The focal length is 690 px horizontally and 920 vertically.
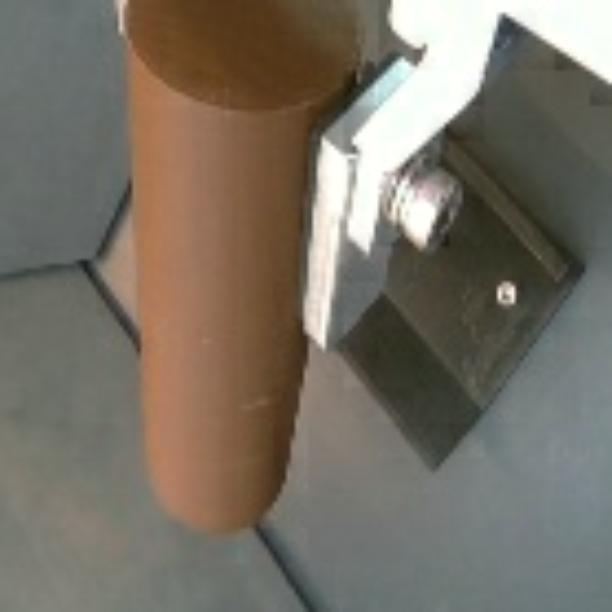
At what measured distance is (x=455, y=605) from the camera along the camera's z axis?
0.41m

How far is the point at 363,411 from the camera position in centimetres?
43.0

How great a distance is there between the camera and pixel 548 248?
0.32 metres

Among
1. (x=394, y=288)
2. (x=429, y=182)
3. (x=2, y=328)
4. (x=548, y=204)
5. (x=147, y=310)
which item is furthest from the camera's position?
(x=2, y=328)

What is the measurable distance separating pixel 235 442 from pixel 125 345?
1.212 feet

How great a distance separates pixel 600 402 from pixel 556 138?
4.16 inches

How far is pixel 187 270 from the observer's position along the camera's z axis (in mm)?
125

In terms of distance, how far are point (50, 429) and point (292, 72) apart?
16.02 inches

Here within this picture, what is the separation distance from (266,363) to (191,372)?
1.5cm

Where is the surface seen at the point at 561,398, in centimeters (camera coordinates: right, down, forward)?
(13.4, 3.7, 38.0)

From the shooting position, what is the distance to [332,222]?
0.386 feet

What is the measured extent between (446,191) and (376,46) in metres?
0.33

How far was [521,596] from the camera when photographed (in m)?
0.39

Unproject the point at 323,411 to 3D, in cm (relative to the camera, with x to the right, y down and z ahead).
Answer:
(1.0, 5.1, 44.1)

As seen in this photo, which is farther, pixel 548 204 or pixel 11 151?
pixel 11 151

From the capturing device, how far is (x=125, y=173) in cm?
49.8

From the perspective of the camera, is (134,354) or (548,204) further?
(134,354)

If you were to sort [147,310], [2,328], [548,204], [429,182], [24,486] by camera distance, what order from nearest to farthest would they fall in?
[429,182] < [147,310] < [548,204] < [24,486] < [2,328]

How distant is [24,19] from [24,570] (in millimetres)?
275

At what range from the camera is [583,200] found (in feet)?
1.23

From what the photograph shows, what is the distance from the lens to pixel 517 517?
0.39 metres

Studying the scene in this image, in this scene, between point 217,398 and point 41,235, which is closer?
point 217,398

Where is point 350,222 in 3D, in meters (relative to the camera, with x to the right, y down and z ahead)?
(0.007, -0.010, 0.118)
